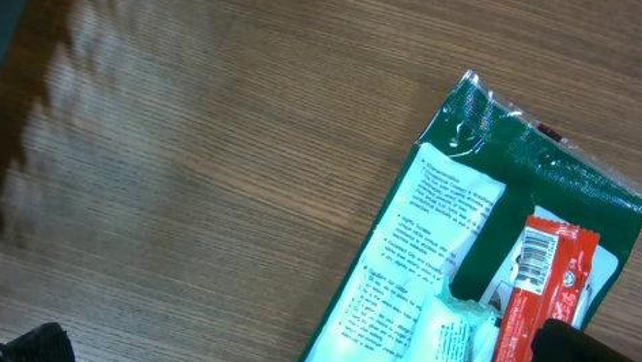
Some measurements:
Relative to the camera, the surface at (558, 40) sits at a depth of 28 centimetres.
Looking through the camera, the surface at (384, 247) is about 24 centimetres away.
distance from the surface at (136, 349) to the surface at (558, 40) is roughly 31 centimetres
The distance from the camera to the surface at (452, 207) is 25 centimetres.
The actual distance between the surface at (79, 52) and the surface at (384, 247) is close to 21 centimetres.
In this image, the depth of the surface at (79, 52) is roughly 26 centimetres.
